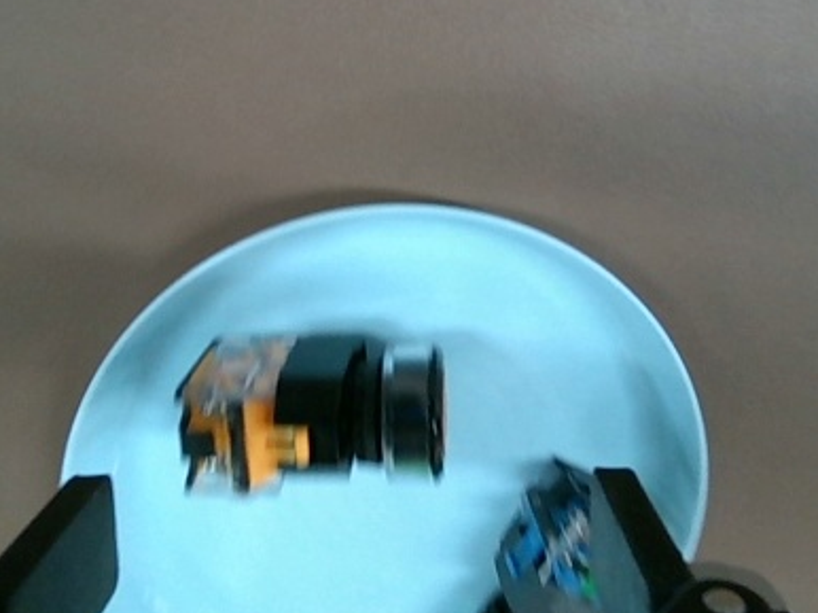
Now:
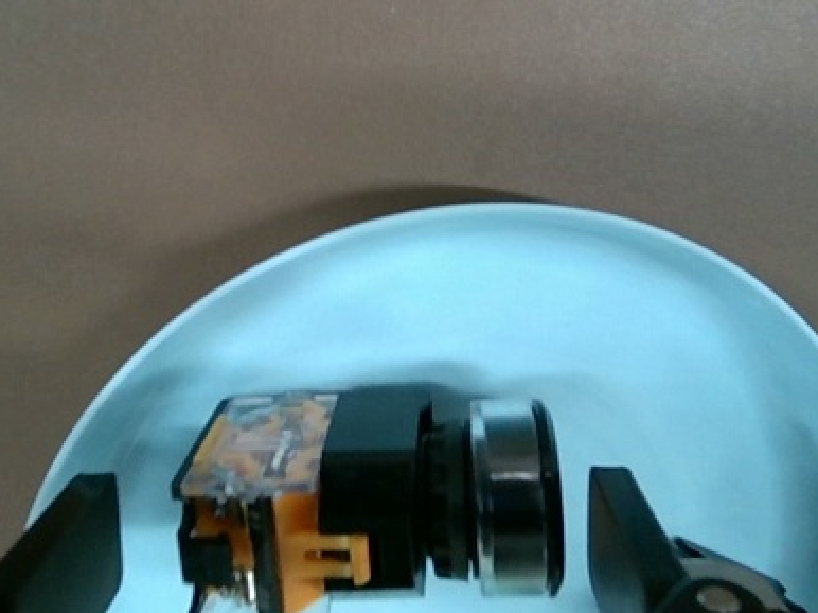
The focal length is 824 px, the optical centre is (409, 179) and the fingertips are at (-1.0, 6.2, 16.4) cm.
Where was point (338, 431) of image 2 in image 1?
[292, 363]
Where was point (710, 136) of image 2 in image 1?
[582, 141]
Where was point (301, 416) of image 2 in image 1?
[269, 353]
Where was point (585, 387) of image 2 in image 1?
[482, 339]
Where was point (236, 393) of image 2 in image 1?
[225, 332]
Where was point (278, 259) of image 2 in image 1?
[255, 238]
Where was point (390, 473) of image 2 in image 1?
[324, 391]
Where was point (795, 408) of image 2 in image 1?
[641, 362]
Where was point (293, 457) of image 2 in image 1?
[259, 379]
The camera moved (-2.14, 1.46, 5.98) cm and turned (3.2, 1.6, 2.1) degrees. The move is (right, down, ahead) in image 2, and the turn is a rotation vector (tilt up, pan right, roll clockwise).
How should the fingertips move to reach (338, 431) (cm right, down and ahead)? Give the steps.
In image 1: (292, 363)
Lens distortion: small
With the camera's turn undone = (292, 363) rotated by (-3.2, -1.6, -2.1) degrees = (274, 418)
Parallax in x = 274 − 338 = -64 px
Pixels from centre = 274 − 409 = -135 px
Depth = (focal length × move right − pixels from centre × move ahead) / parallax = (824 × (-2.14) − (-135) × 5.98) / (-64) = (-1763.36 − (-807.3)) / (-64) = -956.06 / (-64) = 14.9 cm
Right of the camera = (x − centre x) × depth / focal length = (338 − 409) × 14.9 / 824 = -1.3 cm
Down from the camera = (y − centre y) × depth / focal length = (431 − 179) × 14.9 / 824 = 4.6 cm
Offset = (right, down, depth) − fingertips = (-1.3, 4.6, 14.9) − (-1.0, 6.2, 16.4) = (-0.3, -1.6, -1.5) cm
Would closing now pinch that exact spot? maybe
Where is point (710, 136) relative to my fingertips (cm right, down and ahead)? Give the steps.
In image 1: (582, 141)
Lens distortion: small
With the camera's turn undone = (582, 141) rotated by (-3.2, -1.6, -2.1) degrees = (557, 181)
Parallax in x = 557 − 710 = -153 px
Pixels from centre = 557 − 409 = 148 px
Depth = (focal length × move right − pixels from centre × move ahead) / parallax = (824 × (-2.14) − 148 × 5.98) / (-153) = (-1763.36 − 885.04) / (-153) = -2648.4 / (-153) = 17.3 cm
Right of the camera = (x − centre x) × depth / focal length = (710 − 409) × 17.3 / 824 = 6.3 cm
Down from the camera = (y − centre y) × depth / focal length = (136 − 179) × 17.3 / 824 = -0.9 cm
Offset = (right, down, depth) − fingertips = (6.3, -0.9, 17.3) − (-1.0, 6.2, 16.4) = (7.3, -7.1, 0.9) cm
Would closing now pinch that exact spot? no
